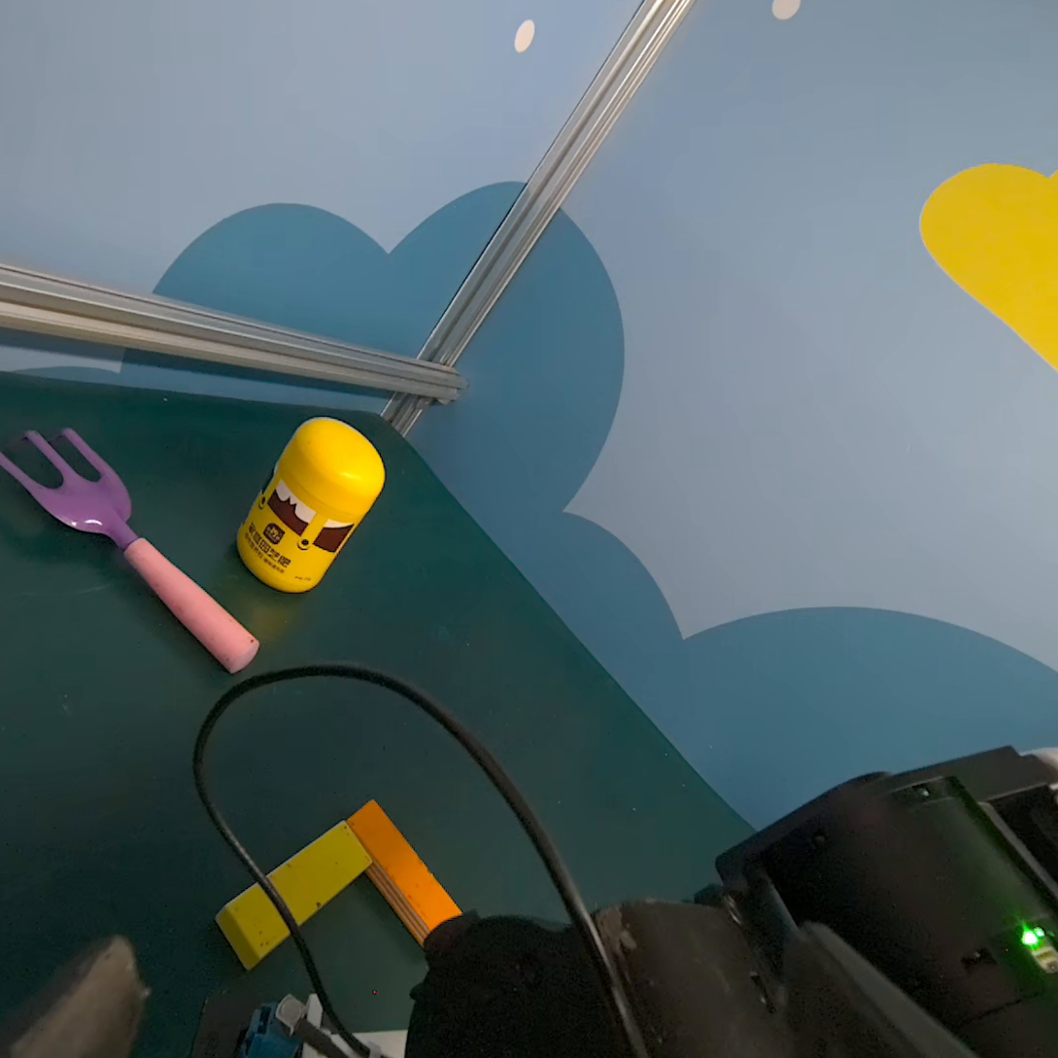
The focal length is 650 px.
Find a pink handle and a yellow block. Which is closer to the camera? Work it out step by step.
Pink handle: pixel (195, 608), depth ≈ 39.7 cm
Yellow block: pixel (331, 859), depth ≈ 35.0 cm
Depths: 35.0 < 39.7
Answer: yellow block
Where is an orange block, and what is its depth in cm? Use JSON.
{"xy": [403, 879], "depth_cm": 37.0}
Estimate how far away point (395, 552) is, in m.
0.620
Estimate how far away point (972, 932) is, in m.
0.136
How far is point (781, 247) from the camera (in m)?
0.645
